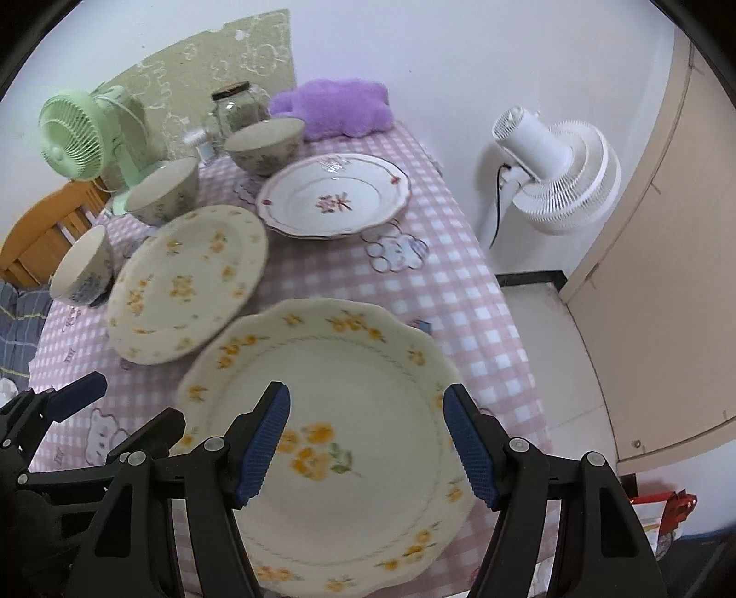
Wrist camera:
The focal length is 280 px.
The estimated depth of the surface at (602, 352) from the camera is 34.3 in.
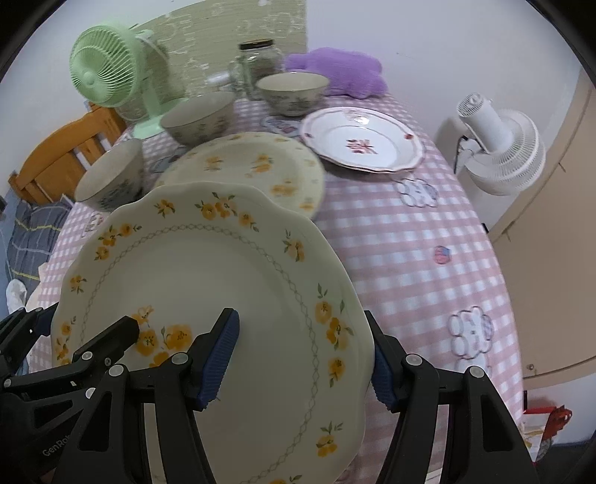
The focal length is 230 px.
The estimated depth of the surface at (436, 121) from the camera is 20.9 in.
